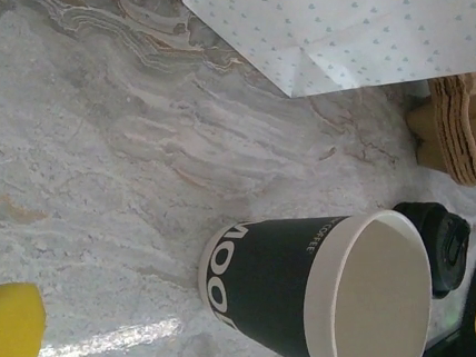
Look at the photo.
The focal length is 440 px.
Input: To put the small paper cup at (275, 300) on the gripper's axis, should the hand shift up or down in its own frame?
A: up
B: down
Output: B: down
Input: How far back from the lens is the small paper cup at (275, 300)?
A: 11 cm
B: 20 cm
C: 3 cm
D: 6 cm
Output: B: 20 cm
